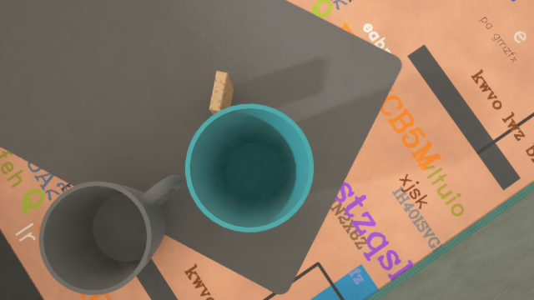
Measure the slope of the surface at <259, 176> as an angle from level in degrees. 0 deg
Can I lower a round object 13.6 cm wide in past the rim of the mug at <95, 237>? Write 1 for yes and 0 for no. 0
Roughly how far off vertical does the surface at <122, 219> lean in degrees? 90 deg
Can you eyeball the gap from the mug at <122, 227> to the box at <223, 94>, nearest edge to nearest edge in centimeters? 5.8 cm
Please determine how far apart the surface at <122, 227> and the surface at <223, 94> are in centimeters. 15.4 cm
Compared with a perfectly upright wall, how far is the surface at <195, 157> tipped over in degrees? 7 deg
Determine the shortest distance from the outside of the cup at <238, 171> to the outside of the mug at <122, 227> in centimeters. 2.5 cm
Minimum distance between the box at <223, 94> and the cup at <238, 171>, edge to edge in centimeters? 1.6 cm
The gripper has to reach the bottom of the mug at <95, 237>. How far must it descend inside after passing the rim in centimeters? 6.7 cm
